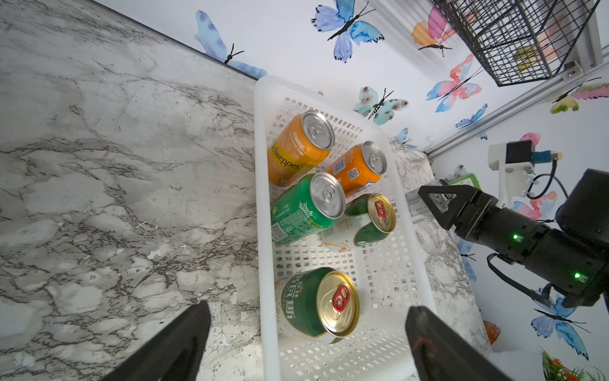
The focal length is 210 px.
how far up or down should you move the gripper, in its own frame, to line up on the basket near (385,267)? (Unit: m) The up/down offset of the basket near (385,267) from the tool axis, in the gripper's frame, is 0.17 m down.
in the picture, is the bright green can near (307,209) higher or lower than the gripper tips In the picture, the bright green can near (307,209) appears higher than the gripper tips.
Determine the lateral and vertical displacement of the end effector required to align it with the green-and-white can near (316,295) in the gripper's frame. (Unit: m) Go 0.01 m to the right and 0.07 m down.
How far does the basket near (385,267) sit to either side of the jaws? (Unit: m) 0.13 m to the right, approximately.
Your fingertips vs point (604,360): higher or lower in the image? The fingertips are higher in the image.
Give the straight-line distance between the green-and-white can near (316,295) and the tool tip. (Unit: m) Around 0.10 m, I'd say.
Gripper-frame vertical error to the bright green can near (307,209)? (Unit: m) In the gripper's frame, the vertical correction needed to align with the bright green can near (307,209) is 0.03 m down.
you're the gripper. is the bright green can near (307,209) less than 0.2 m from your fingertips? yes
